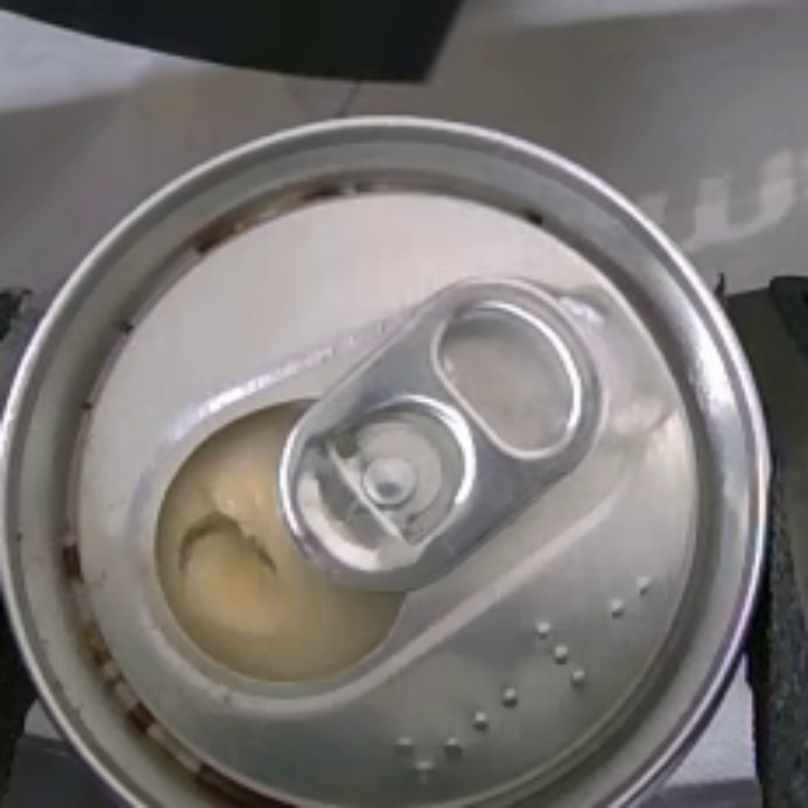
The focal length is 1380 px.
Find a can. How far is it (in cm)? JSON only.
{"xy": [386, 470], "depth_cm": 9.5}
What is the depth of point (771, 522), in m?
0.092
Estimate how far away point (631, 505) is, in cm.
9.6
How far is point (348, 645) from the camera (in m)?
0.095
